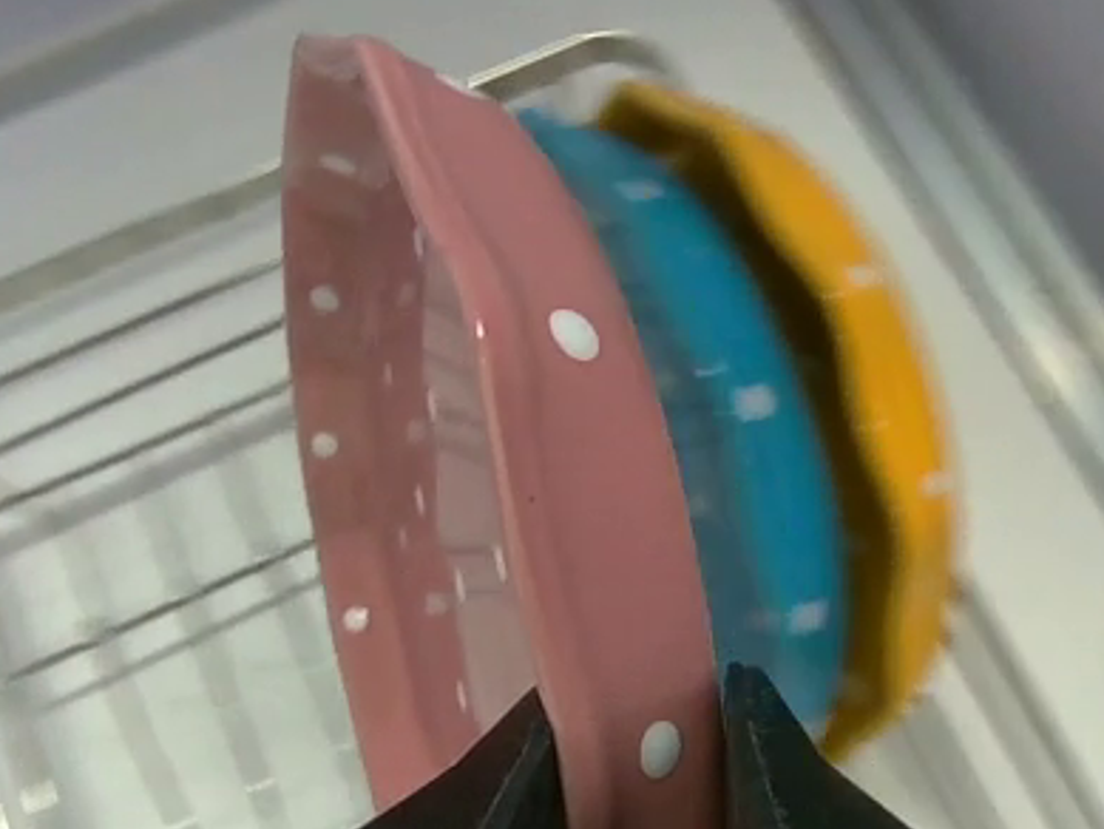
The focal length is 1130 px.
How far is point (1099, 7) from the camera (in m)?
0.40
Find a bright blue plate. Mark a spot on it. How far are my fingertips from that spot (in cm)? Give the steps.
Where the fingertips would meet: pixel (655, 693), depth ≈ 14.9 cm
Bright blue plate: pixel (730, 390), depth ≈ 22.6 cm
Forward = object depth - fingertip depth = 22.6 - 14.9 = 7.7 cm
Right of the fingertips ≈ 1.2 cm
Down from the fingertips ≈ -5.1 cm
Straight-line distance = √(forward² + right² + down²) = √(7.7² + 1.2² + (-5.1)²) = 9.3 cm
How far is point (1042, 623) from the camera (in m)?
0.42
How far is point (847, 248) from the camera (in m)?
0.24
